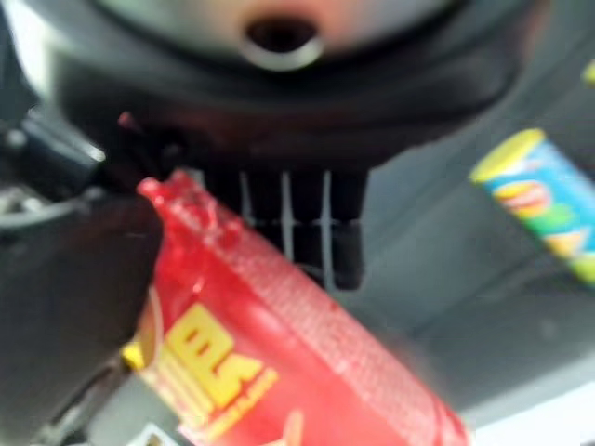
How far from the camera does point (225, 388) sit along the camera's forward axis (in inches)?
2.90

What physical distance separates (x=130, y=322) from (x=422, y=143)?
0.09 m

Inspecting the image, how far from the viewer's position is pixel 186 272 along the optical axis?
7.8 centimetres

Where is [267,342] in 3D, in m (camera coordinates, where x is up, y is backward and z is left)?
(-0.029, -0.074, 0.008)

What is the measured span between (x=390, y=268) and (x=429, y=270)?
0.196 feet

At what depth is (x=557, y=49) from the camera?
334mm

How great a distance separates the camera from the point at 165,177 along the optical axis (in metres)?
0.07

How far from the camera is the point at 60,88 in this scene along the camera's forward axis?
52 millimetres

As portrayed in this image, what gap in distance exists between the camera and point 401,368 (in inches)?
3.40

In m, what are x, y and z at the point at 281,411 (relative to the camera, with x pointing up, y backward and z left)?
(-0.046, -0.071, 0.004)

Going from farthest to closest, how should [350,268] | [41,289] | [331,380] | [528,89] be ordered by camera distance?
1. [528,89]
2. [350,268]
3. [331,380]
4. [41,289]

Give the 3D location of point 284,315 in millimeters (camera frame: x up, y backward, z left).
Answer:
(-23, -78, 3)

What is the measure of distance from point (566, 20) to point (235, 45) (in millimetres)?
484

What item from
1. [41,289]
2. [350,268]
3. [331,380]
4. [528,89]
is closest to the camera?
[41,289]

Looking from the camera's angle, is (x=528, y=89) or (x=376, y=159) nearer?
(x=376, y=159)

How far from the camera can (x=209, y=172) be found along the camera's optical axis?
8.8cm

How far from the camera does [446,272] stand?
1.489 ft

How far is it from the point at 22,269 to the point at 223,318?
0.04m

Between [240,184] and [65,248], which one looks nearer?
[65,248]

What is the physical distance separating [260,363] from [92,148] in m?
0.06

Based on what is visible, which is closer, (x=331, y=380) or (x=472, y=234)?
(x=331, y=380)

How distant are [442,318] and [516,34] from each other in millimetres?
510

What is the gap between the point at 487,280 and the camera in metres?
0.43
